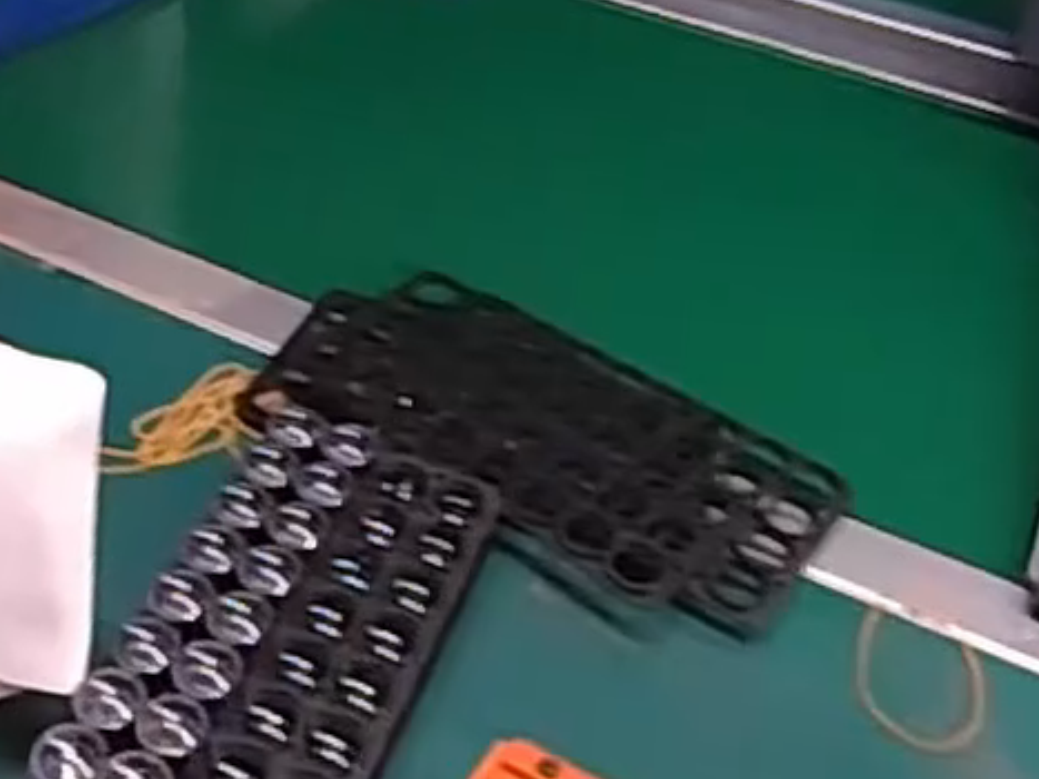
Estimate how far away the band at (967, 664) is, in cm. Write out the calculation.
Opposite edges: (866, 609), (972, 746)
Actual span ≈ 6.6 cm
Apparent span = √((972 − 866)² + (746 − 609)²) = 173 px
Focal length ≈ 1460 px
Depth = focal length × actual span / apparent span = 1460 × 6.6 / 173 = 55.7 cm
